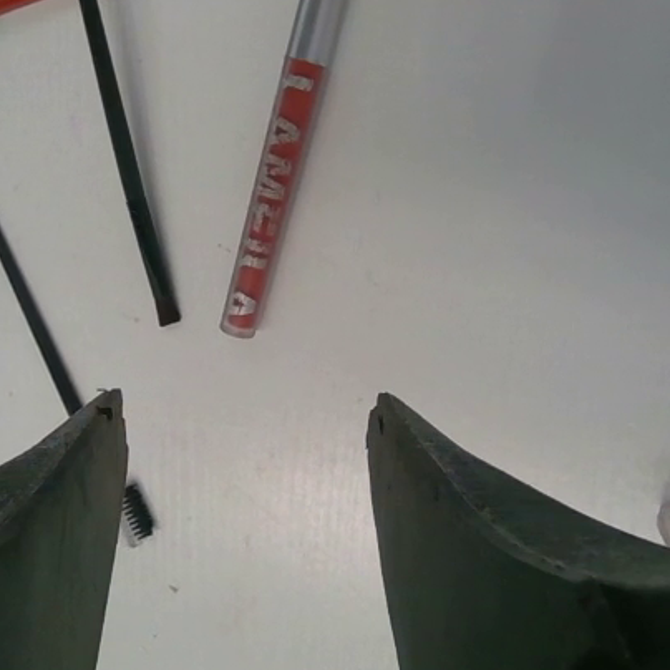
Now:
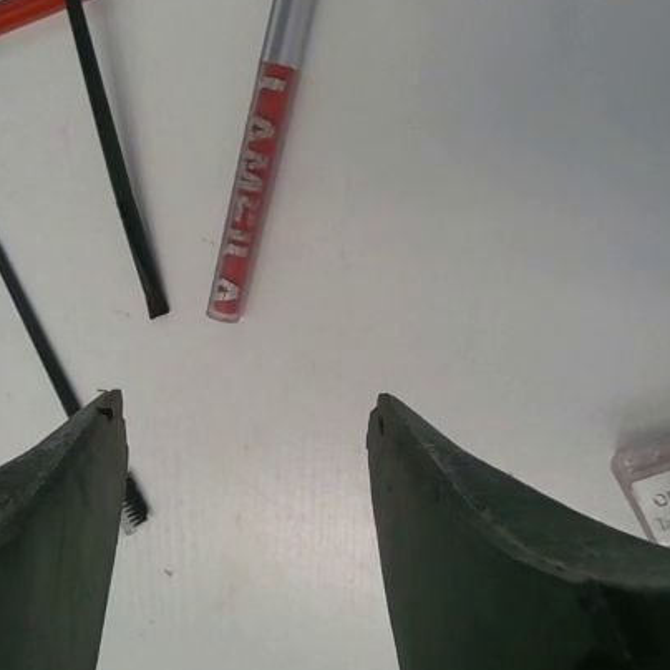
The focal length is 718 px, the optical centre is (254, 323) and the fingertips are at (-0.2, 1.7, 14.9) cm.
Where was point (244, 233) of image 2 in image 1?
[263, 243]
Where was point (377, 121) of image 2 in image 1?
[412, 129]
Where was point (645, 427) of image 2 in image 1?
out of view
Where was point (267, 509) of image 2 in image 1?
[279, 534]
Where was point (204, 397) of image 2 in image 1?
[216, 412]
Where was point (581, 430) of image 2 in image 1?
[624, 478]
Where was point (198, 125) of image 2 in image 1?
[216, 122]
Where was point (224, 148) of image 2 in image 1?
[244, 150]
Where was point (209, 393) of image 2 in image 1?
[221, 409]
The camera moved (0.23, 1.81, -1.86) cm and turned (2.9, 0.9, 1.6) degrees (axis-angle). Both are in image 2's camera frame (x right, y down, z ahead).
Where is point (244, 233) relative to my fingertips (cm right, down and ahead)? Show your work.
Match in image 1: (263, 243)
Lens distortion: small
Without the rotation = (263, 243) rotated by (-2.9, -0.9, -1.6) degrees = (250, 280)
Disparity in y = 280 - 233 = 47 px
Pixels from centre = 280 - 323 = -43 px
Depth = (focal length × move down - pixels from centre × move ahead) / disparity = (718 × 1.81 - (-43) × (-1.86)) / 47 = (1299.58 - 79.98) / 47 = 1219.6 / 47 = 25.9 cm
Right of the camera = (x - centre x) × depth / focal length = (244 - 254) × 25.9 / 718 = -0.4 cm
Down from the camera = (y - centre y) × depth / focal length = (233 - 323) × 25.9 / 718 = -3.2 cm
From the fingertips = (right, down, depth) - fingertips = (-0.4, -3.2, 25.9) - (-0.2, 1.7, 14.9) = (-0.2, -4.9, 11.0) cm
Is that point where the fingertips would close? no
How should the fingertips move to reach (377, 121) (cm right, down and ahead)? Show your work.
Match in image 1: (412, 129)
Lens distortion: small
Without the rotation = (412, 129) rotated by (-2.9, -0.9, -1.6) degrees = (393, 164)
Disparity in y = 164 - 121 = 43 px
Pixels from centre = 164 - 323 = -159 px
Depth = (focal length × move down - pixels from centre × move ahead) / disparity = (718 × 1.81 - (-159) × (-1.86)) / 43 = (1299.58 - 295.74) / 43 = 1003.84 / 43 = 23.3 cm
Right of the camera = (x - centre x) × depth / focal length = (377 - 254) × 23.3 / 718 = 4.0 cm
Down from the camera = (y - centre y) × depth / focal length = (121 - 323) × 23.3 / 718 = -6.6 cm
From the fingertips = (right, down, depth) - fingertips = (4.0, -6.6, 23.3) - (-0.2, 1.7, 14.9) = (4.2, -8.3, 8.4) cm
Is that point where the fingertips would close? no
